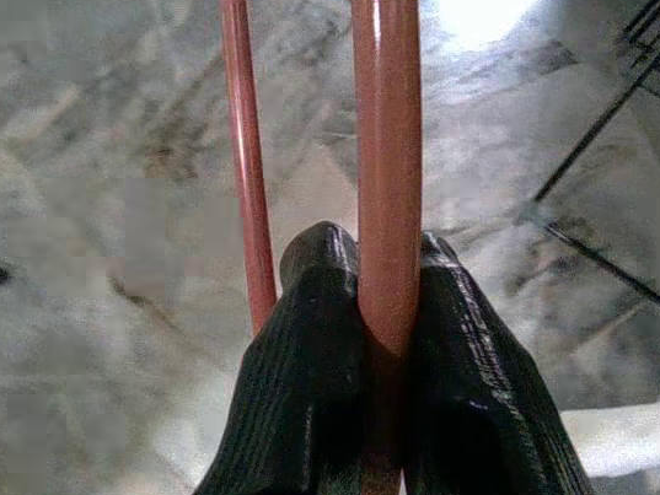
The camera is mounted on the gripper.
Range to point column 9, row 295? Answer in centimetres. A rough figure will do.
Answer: roughly 79 cm
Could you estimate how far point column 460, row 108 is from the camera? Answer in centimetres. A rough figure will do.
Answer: roughly 119 cm
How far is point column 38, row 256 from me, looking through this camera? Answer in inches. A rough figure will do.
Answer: roughly 33 in
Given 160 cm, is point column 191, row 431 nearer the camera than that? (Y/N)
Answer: Y
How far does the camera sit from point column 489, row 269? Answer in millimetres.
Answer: roughly 974 mm
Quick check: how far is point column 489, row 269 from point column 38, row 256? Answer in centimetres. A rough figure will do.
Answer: roughly 81 cm
